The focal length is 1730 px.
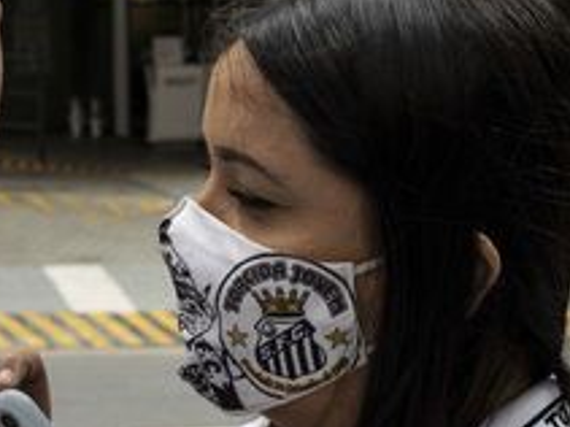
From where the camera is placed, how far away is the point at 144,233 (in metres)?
15.2

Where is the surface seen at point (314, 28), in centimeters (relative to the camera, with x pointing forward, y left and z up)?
(181, -3, 19)

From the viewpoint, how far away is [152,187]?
1879 centimetres

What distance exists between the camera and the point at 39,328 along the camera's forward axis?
10965 mm

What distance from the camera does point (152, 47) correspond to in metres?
23.9

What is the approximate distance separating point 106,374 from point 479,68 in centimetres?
797

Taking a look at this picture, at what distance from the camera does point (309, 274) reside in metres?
1.91

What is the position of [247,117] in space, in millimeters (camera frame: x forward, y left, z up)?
(1856, 41, 103)

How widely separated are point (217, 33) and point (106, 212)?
14.7 metres

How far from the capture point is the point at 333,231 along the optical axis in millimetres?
1880

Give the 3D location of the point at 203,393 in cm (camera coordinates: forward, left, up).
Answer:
(221, 10, -23)

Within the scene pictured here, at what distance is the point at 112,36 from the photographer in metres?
24.6

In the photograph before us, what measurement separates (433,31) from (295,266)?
32 cm

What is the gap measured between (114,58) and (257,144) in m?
23.1

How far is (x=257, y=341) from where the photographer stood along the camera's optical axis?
2.06 metres

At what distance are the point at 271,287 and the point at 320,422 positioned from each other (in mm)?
177

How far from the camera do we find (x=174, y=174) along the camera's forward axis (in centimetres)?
2014

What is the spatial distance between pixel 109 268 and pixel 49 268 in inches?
17.9
